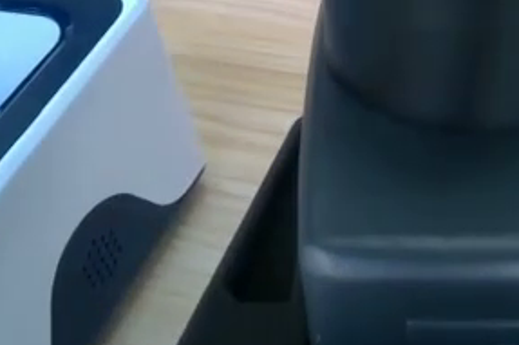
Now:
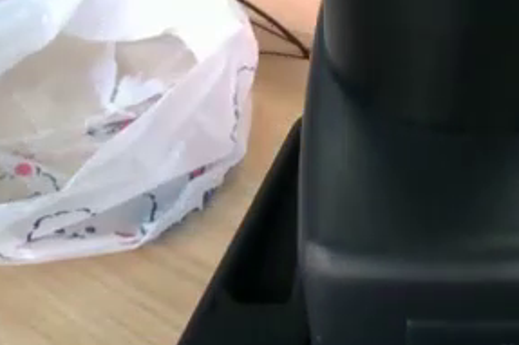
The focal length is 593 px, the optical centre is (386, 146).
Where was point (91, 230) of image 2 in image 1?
out of view
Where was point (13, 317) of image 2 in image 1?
out of view
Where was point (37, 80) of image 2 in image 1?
out of view
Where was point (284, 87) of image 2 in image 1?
out of view
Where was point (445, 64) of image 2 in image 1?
on the gripper
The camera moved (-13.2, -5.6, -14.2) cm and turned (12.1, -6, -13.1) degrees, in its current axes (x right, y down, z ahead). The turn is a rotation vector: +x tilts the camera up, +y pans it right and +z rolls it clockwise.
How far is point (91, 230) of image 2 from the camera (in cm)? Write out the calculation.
In image 1: out of view, so can't triangulate
Estimated depth ≈ 33.0 cm
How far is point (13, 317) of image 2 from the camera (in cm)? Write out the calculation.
In image 1: out of view, so can't triangulate
Estimated depth ≈ 29.7 cm
